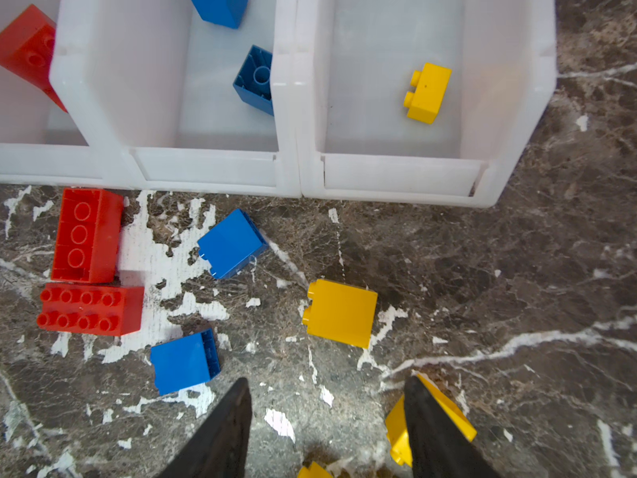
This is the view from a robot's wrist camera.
<question>Looking at this photo, what's the depth of the desk near [565, 290]?</question>
<answer>roughly 7.0 inches</answer>
<question>So how far is the spot at pixel [589, 408] from the desk near [565, 290]?</question>
<answer>roughly 2.9 inches</answer>
<question>The spot at pixel [144, 84] from the spot at pixel [399, 385], distance?</question>
<answer>roughly 10.2 inches</answer>
<question>Check whether the spot at pixel [157, 316] lies at a greater depth than the spot at pixel [144, 84].</question>
<answer>yes</answer>
<question>What is the true 3D distance from the spot at pixel [157, 316] to the spot at pixel [563, 436]?</question>
<answer>roughly 11.6 inches</answer>
<question>Distance from the spot at pixel [14, 76] to the spot at pixel [266, 26]?</question>
<answer>roughly 7.7 inches</answer>
<question>How far does the spot at pixel [589, 408] lie from the point of view of this shot?</question>
<answer>roughly 6.7 inches</answer>
